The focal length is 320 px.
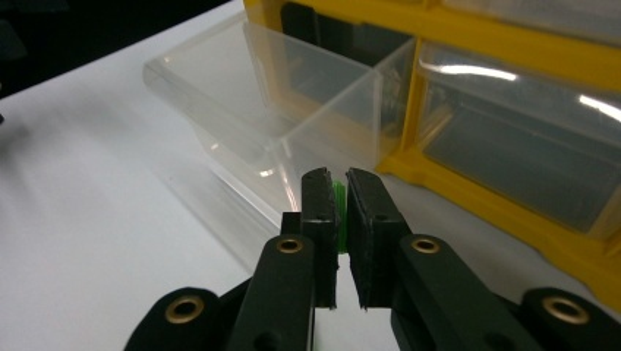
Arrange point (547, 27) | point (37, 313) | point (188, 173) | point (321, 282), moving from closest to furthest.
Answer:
point (321, 282), point (547, 27), point (37, 313), point (188, 173)

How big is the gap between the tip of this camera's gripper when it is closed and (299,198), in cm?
5.1

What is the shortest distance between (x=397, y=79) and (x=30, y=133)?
0.384 metres

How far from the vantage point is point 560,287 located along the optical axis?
176 millimetres

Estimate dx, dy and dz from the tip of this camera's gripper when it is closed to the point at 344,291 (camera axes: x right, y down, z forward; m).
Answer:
(0.012, 0.063, 0.076)

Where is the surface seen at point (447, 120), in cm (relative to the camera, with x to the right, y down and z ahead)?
(8.2, -3.3, 19.0)

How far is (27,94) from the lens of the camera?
15.77 inches

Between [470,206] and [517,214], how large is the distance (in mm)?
26

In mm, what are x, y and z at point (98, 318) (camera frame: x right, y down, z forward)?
(-130, 88, 194)

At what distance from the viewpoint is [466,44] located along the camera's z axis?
14.4 cm

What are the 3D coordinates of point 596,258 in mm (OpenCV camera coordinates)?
(147, 43, 162)

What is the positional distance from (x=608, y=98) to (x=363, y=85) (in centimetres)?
9.3

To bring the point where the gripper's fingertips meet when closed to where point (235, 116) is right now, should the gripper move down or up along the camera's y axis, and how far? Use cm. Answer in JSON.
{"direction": "up", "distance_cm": 3.3}

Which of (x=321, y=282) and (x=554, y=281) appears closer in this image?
(x=321, y=282)

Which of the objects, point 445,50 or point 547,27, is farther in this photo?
point 445,50

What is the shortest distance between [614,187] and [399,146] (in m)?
0.113

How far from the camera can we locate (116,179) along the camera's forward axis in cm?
27.5

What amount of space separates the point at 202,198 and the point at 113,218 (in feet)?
0.231

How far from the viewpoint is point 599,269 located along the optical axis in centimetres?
15.9

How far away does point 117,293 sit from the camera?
0.204m

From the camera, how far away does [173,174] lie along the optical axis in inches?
10.66

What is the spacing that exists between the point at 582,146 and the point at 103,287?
282 mm

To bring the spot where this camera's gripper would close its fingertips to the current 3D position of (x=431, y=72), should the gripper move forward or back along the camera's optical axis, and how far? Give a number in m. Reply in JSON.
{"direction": "forward", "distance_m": 0.049}

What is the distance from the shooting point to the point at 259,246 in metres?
0.215

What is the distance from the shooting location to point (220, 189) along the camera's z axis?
254mm

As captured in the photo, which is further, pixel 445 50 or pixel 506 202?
pixel 506 202

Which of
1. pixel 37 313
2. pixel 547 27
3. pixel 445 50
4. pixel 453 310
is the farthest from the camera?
pixel 37 313
